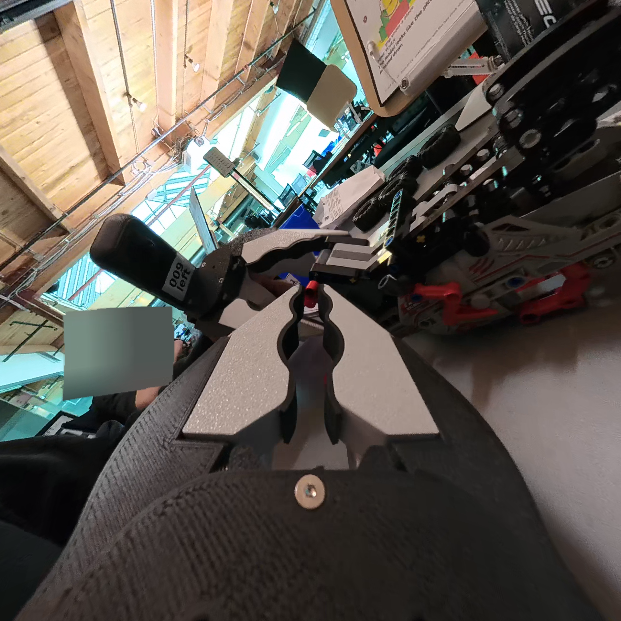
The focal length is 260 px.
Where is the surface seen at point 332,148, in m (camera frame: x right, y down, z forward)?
(0.407, -3.071, 4.933)

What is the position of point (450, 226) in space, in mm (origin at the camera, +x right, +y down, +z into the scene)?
(59, -35, 110)

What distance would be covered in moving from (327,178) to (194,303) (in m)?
2.32

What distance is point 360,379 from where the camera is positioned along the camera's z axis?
0.255 feet

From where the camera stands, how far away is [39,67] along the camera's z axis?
256.3 cm

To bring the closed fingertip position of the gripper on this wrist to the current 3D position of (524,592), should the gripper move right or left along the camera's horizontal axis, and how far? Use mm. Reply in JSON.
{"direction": "right", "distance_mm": 32}

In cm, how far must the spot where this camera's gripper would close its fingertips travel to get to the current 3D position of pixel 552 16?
26.2

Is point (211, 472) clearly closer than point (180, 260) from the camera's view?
Yes

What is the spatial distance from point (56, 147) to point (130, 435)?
16.478ft

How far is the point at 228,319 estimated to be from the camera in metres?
0.21

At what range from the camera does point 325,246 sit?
199mm

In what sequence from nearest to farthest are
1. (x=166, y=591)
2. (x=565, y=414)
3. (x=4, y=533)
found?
(x=166, y=591)
(x=565, y=414)
(x=4, y=533)

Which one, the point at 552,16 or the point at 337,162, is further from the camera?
the point at 337,162

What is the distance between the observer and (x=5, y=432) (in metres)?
3.63

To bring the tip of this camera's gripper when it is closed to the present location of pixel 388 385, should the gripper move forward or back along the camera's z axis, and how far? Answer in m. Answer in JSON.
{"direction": "back", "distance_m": 0.077}

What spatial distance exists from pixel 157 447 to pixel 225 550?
29 mm

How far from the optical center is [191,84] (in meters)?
4.70

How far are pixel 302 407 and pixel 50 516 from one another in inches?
10.13

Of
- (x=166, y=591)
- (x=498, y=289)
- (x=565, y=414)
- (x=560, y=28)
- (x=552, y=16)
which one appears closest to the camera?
(x=166, y=591)

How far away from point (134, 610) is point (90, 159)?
220.74 inches

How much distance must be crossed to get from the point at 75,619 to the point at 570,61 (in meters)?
0.16

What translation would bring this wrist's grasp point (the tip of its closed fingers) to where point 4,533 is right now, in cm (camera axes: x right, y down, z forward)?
(-24.6, 19.3, 5.7)

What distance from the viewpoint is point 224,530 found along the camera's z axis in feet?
0.15

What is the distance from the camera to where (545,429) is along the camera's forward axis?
0.10 m

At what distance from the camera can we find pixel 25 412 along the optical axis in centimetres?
397.2

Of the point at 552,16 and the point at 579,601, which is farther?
the point at 552,16

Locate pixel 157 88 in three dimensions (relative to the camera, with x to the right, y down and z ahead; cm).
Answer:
(-241.3, -350.8, 412.2)
